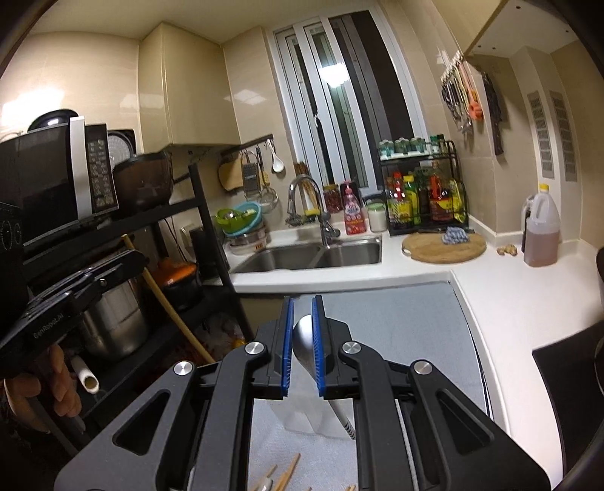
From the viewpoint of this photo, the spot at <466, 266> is 59.9 centimetres away.
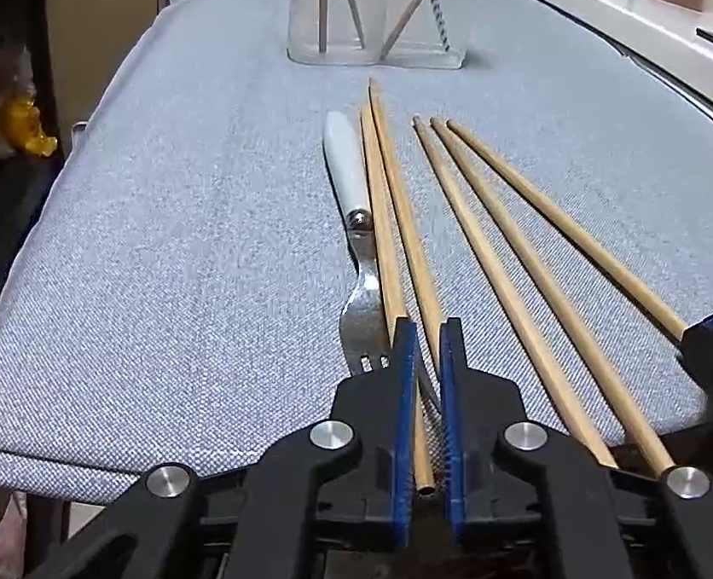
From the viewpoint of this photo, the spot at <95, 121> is 27.4 centimetres away.
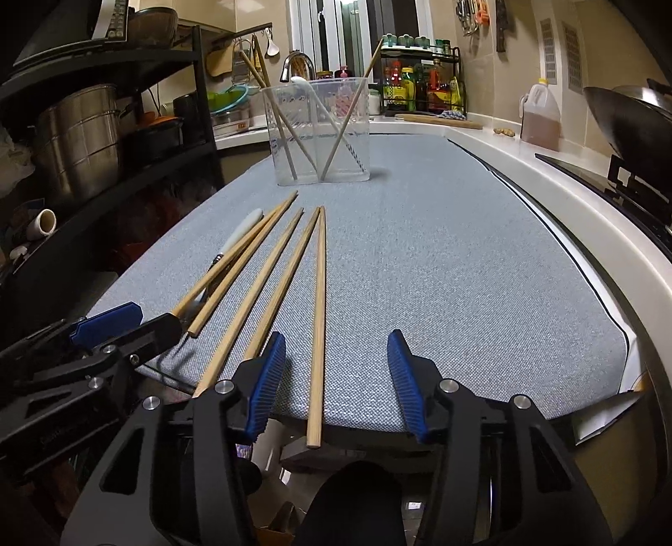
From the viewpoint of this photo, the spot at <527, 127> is 56.0 centimetres away.
